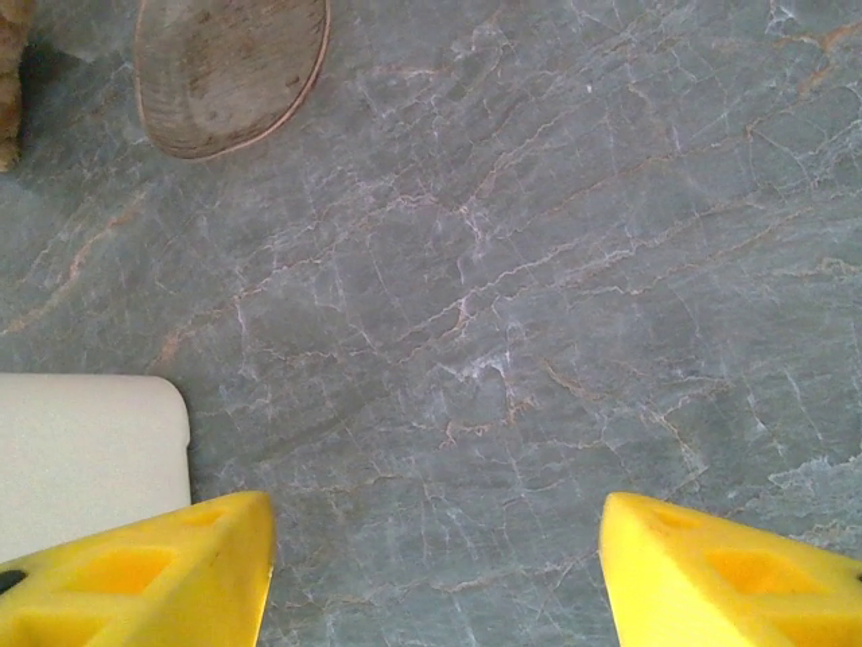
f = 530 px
Where should a robot be, left or right of the loose plate near 229,68, to pull it away from the side edge of the picture it's nearest?
right
Suppose the image is cut down the middle and the two halves trade places. Would the part of the loose plate near 229,68 then sit in the left-hand half?
no
